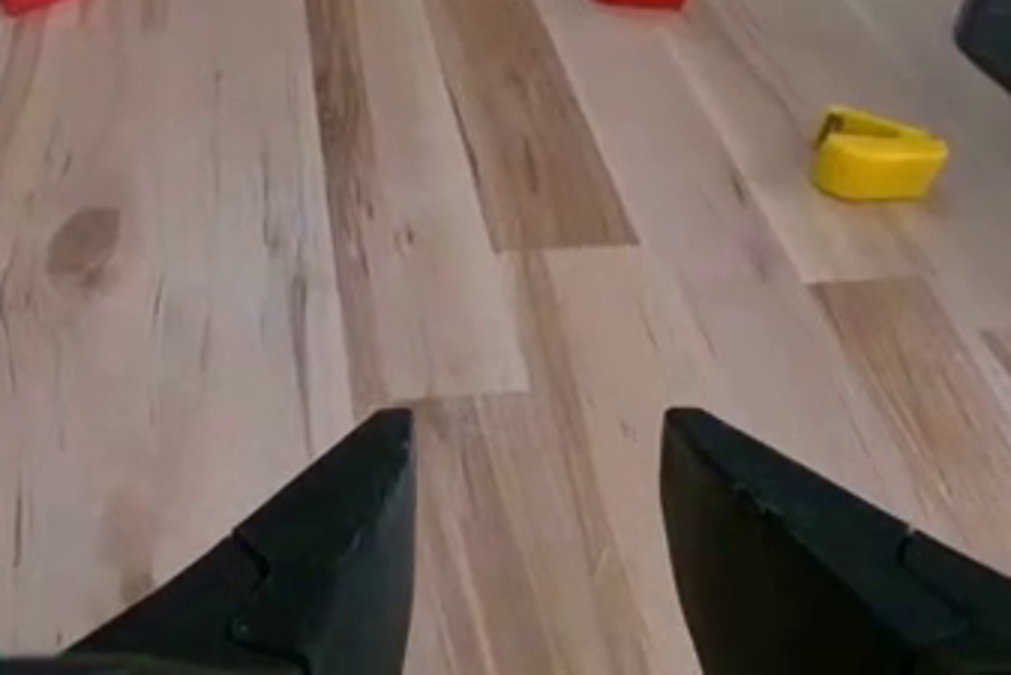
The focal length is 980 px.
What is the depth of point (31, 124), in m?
0.293
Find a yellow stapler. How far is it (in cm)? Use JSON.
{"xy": [877, 157], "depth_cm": 30.1}
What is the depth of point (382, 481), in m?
0.085
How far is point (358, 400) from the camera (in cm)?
23.3
